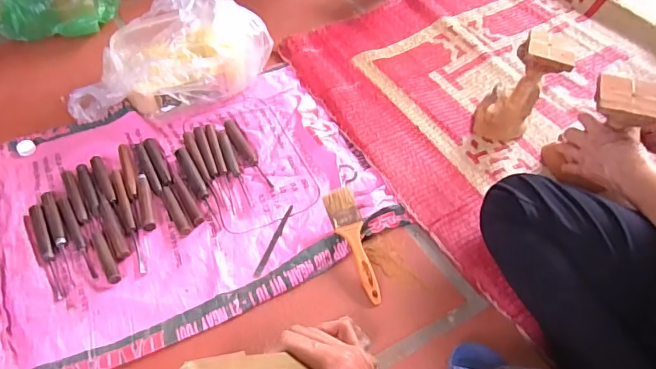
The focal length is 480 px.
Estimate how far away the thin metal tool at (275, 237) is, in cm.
75.5
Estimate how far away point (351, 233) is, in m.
0.712
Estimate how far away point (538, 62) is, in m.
0.762
